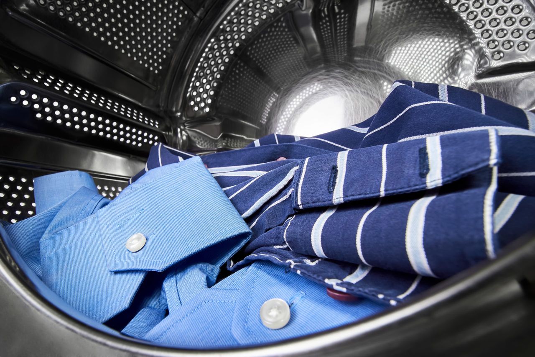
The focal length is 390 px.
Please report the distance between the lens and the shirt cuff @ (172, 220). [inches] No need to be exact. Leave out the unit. 10
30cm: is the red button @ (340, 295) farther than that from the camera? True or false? False.
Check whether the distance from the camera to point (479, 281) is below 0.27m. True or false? True.
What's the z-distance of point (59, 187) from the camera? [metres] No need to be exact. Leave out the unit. 0.30
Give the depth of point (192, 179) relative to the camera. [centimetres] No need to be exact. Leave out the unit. 26
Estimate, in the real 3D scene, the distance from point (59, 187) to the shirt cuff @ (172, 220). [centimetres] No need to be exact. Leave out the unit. 12
